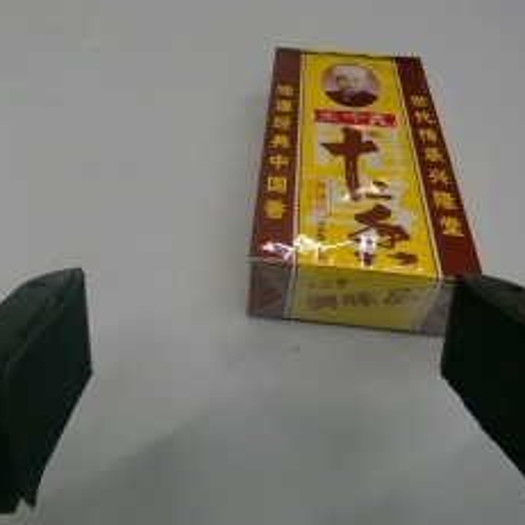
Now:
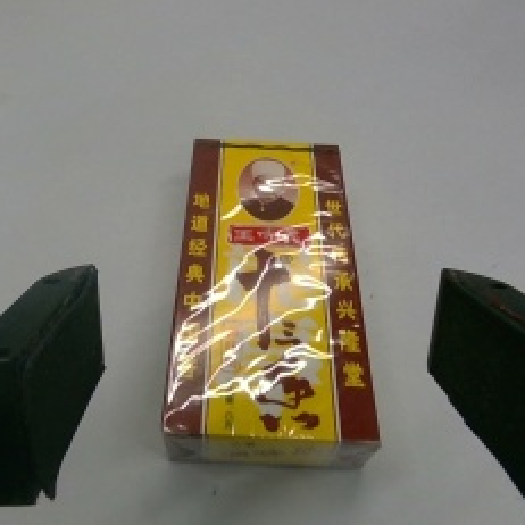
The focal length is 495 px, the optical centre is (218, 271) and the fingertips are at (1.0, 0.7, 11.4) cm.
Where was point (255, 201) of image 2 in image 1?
[339, 92]
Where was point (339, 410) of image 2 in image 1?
[438, 252]
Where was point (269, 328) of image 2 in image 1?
[359, 185]
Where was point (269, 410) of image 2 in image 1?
[363, 247]
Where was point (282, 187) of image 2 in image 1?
[366, 84]
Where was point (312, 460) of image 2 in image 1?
[405, 314]
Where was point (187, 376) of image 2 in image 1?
[275, 216]
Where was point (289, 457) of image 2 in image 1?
[380, 309]
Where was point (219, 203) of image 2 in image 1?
[302, 92]
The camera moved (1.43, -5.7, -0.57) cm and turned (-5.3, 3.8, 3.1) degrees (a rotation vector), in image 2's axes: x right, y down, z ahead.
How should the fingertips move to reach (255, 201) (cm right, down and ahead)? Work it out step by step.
In image 1: (339, 92)
Lens distortion: small
Without the rotation = (339, 92) rotated by (5.3, -3.8, -3.1) degrees = (297, 35)
Disparity in y = 35 − 201 = -166 px
Pixels from centre = 35 − 271 = -236 px
Depth = (focal length × move down − pixels from centre × move ahead) ÷ disparity = (495 × (-5.7) − (-236) × (-0.57)) ÷ (-166) = (-2821.5 − 134.52) ÷ (-166) = -2956.02 ÷ (-166) = 17.8 cm
Right of the camera = (x − centre x) × depth ÷ focal length = (255 − 218) × 17.8 ÷ 495 = 1.3 cm
Down from the camera = (y − centre y) × depth ÷ focal length = (201 − 271) × 17.8 ÷ 495 = -2.5 cm
Offset = (right, down, depth) − fingertips = (1.3, -2.5, 17.8) − (1.0, 0.7, 11.4) = (0.3, -3.2, 6.4) cm
Between the fingers? no
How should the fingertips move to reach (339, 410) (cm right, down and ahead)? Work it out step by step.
In image 1: (438, 252)
Lens distortion: small
Without the rotation = (438, 252) rotated by (5.3, -3.8, -3.1) degrees = (399, 196)
Disparity in y = 196 − 410 = -214 px
Pixels from centre = 196 − 271 = -75 px
Depth = (focal length × move down − pixels from centre × move ahead) ÷ disparity = (495 × (-5.7) − (-75) × (-0.57)) ÷ (-214) = (-2821.5 − 42.75) ÷ (-214) = -2864.25 ÷ (-214) = 13.4 cm
Right of the camera = (x − centre x) × depth ÷ focal length = (339 − 218) × 13.4 ÷ 495 = 3.3 cm
Down from the camera = (y − centre y) × depth ÷ focal length = (410 − 271) × 13.4 ÷ 495 = 3.8 cm
Offset = (right, down, depth) − fingertips = (3.3, 3.8, 13.4) − (1.0, 0.7, 11.4) = (2.3, 3.1, 2.0) cm
Between the fingers? no
